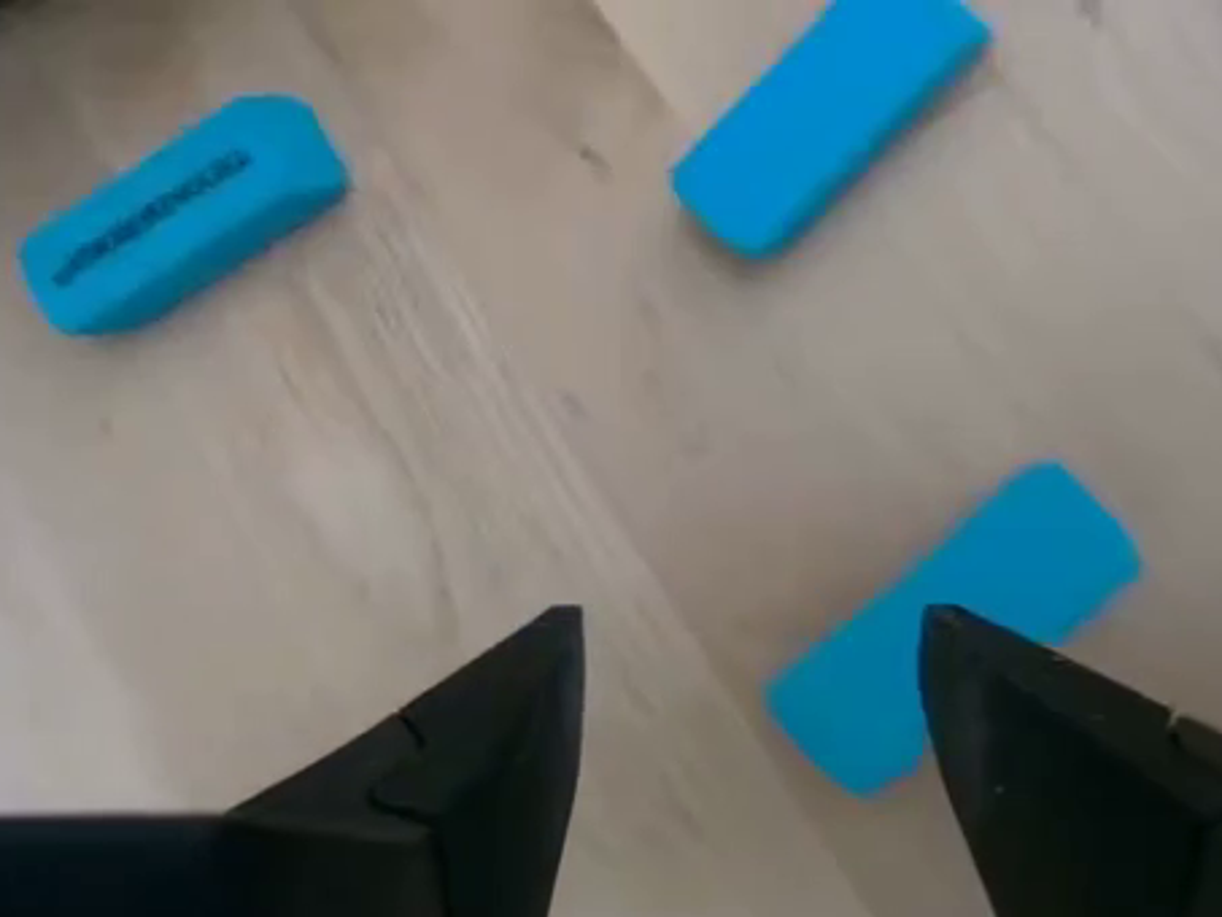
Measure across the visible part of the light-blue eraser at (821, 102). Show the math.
True size: about 2.2 cm
Endpoints: (781, 62), (874, 155)
Size in the image = sqrt((874 - 781)^2 + (155 - 62)^2) = 132 px
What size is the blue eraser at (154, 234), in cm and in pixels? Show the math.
True size: about 6.0 cm
Endpoints: (40, 308), (319, 128)
Size in the image = sqrt((319 - 40)^2 + (308 - 128)^2) = 332 px
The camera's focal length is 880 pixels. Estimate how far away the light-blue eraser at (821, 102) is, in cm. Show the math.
Depth = focal length * true size / size in the image = 880 * 2.2 / 132 = 14.7 cm
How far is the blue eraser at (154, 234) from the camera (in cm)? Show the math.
Depth = focal length * true size / size in the image = 880 * 6.0 / 332 = 15.9 cm
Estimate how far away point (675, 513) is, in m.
0.15
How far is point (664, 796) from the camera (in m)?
0.15
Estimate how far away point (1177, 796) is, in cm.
6.2
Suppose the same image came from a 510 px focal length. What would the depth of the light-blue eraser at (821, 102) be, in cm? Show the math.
Depth = focal length * true size / size in the image = 510 * 2.2 / 132 = 8.5 cm
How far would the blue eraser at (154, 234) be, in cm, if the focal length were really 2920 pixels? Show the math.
Depth = focal length * true size / size in the image = 2920 * 6.0 / 332 = 52.8 cm
